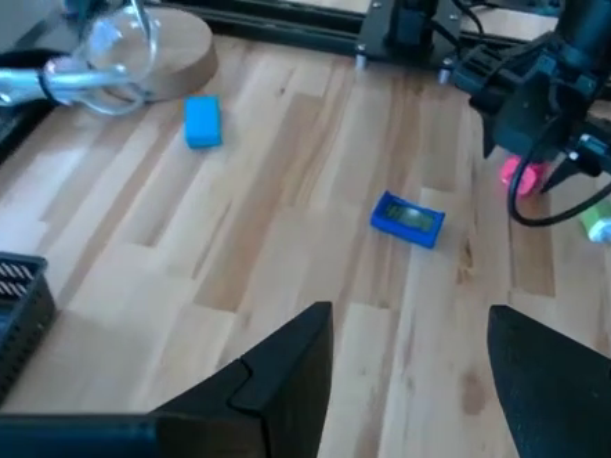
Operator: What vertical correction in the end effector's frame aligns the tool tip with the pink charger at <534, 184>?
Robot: down by 1.3 in
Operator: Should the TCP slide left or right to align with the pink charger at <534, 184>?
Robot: right
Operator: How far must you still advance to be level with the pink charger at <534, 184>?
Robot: around 13.6 in
